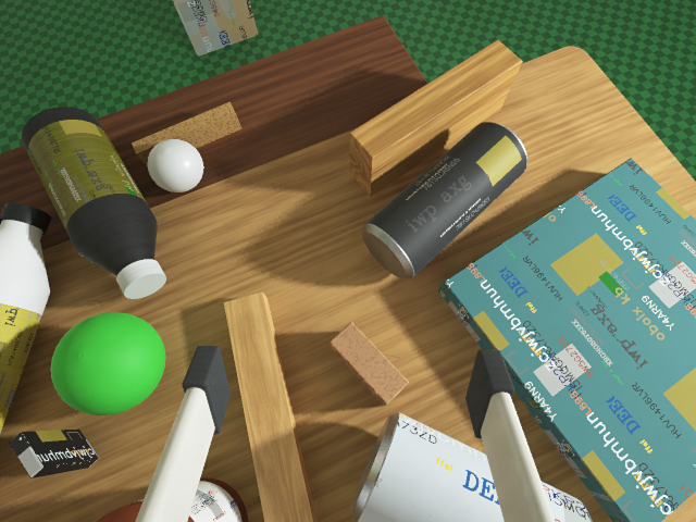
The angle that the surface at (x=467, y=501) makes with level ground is 10°.
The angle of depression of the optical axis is 70°.
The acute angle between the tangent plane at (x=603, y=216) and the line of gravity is 90°.
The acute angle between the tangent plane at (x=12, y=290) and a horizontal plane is 57°.
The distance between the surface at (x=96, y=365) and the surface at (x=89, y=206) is 4.5 inches.
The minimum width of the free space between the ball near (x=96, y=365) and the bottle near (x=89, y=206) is 0.5 inches.
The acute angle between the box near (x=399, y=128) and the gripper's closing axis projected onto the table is 37°.
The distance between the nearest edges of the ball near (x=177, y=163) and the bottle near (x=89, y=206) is 0.5 inches.
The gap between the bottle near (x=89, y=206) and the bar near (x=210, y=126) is 0.5 inches.
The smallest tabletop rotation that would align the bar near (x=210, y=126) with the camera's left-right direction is 27°.
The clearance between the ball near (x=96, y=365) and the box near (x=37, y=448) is 0.8 inches.
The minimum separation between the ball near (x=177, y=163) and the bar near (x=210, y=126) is 0.2 inches.
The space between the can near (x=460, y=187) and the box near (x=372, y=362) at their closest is 2.0 inches.
